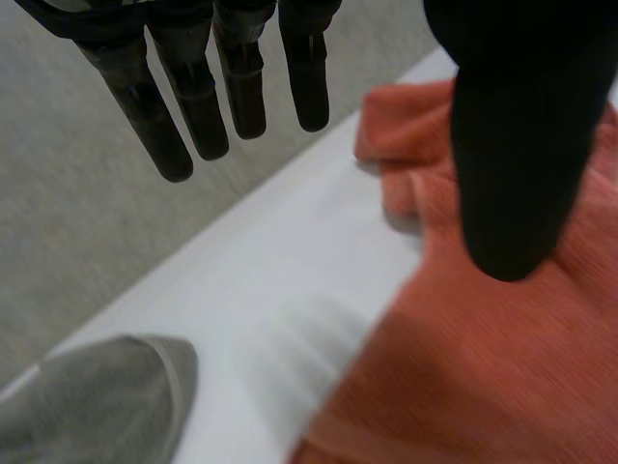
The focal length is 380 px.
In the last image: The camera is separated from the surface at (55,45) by 58.9 cm.
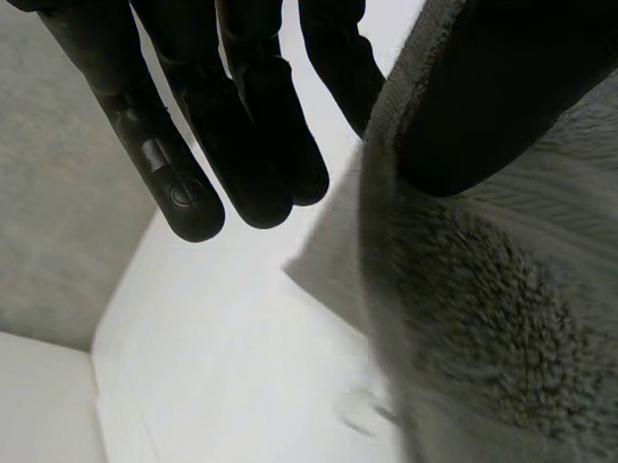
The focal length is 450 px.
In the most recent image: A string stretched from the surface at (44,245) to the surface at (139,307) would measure 19.6 cm.
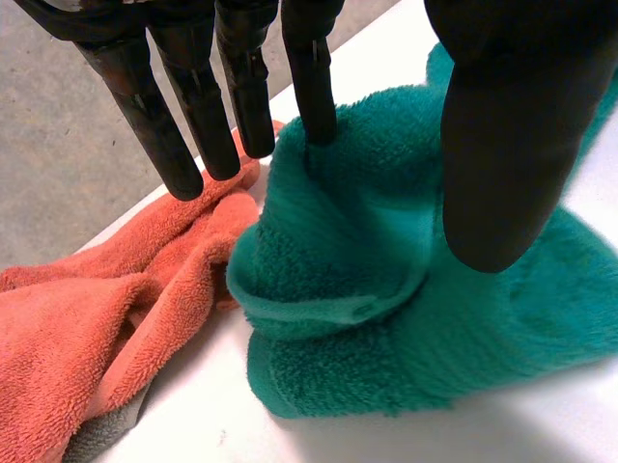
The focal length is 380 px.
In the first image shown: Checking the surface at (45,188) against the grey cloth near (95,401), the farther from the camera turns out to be the surface at (45,188).
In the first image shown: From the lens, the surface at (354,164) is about 56.6 cm away.
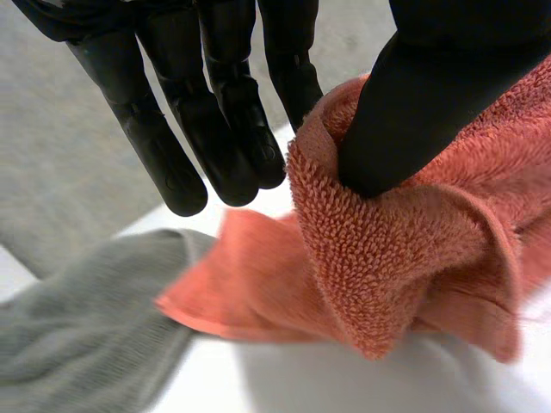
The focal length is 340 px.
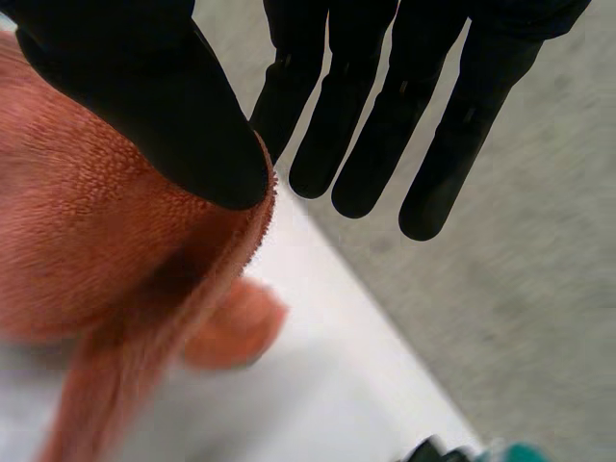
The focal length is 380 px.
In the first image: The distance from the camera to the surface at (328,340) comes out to 30.0 cm.
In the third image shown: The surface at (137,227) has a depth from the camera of 31.1 cm.
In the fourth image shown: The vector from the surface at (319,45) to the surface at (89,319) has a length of 63.0 cm.
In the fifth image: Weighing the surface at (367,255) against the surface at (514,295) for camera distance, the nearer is the surface at (514,295).
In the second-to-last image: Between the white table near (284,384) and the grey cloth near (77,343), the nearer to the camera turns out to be the white table.
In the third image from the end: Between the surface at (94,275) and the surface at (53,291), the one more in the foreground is the surface at (53,291).
